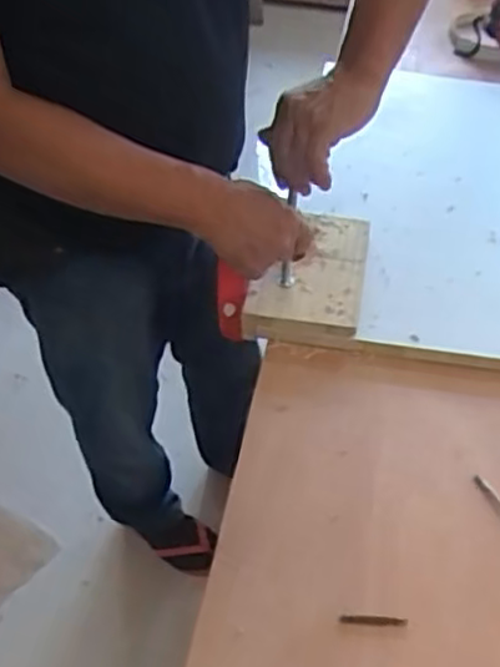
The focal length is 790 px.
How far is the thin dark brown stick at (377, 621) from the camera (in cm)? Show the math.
Edge pixels: (338, 618), (407, 623)
Real span ≈ 6.2 cm
Span in the image = √((407 − 338)² + (623 − 618)²) = 69 px
Depth = focal length × real span / span in the image = 790 × 6.2 / 69 = 71.0 cm
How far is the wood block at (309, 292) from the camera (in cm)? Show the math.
Edge pixels: (306, 214), (305, 344)
Real span ≈ 16.1 cm
Span in the image = √((306 − 305)² + (344 − 214)²) = 130 px
Depth = focal length × real span / span in the image = 790 × 16.1 / 130 = 97.8 cm
